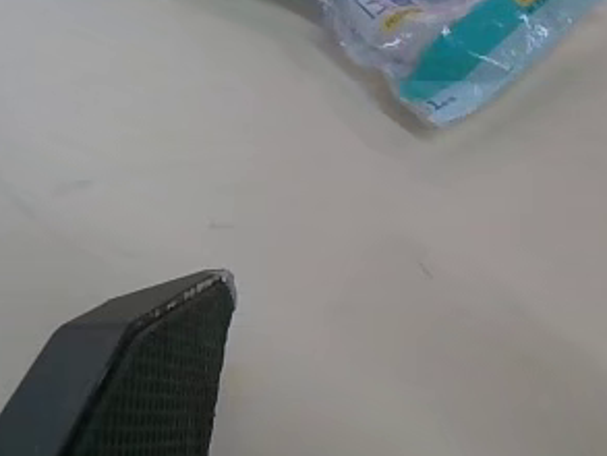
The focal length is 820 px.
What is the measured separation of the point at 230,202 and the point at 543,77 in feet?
0.285

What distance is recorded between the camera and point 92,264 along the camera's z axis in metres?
0.158

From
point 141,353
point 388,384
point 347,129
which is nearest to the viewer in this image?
point 141,353

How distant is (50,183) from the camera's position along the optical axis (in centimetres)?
17.0

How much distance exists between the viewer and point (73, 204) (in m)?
0.167

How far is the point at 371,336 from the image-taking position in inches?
5.87

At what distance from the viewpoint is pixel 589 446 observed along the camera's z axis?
0.437 feet

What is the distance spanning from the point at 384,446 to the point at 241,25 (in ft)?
0.376

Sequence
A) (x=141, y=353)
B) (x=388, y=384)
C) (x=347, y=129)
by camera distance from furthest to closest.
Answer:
(x=347, y=129) → (x=388, y=384) → (x=141, y=353)

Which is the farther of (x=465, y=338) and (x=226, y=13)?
(x=226, y=13)

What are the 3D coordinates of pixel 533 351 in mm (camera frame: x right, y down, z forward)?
(43, 23, 148)

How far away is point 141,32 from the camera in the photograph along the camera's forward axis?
0.654 feet

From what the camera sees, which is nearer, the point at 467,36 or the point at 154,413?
the point at 154,413

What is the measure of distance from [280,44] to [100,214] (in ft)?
0.210

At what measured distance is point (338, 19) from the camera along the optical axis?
20.0 cm

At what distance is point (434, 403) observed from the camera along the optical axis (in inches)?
5.51

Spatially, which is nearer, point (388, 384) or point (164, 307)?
point (164, 307)

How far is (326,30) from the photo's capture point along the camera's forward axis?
20.5 cm

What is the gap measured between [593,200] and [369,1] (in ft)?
0.242

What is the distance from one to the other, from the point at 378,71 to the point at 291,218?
5.0 centimetres

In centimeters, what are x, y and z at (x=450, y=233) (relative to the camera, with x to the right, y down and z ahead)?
(3.1, 0.1, 16.7)

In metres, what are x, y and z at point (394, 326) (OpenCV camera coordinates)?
(0.017, 0.018, 0.151)

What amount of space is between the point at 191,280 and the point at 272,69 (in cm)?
10.6
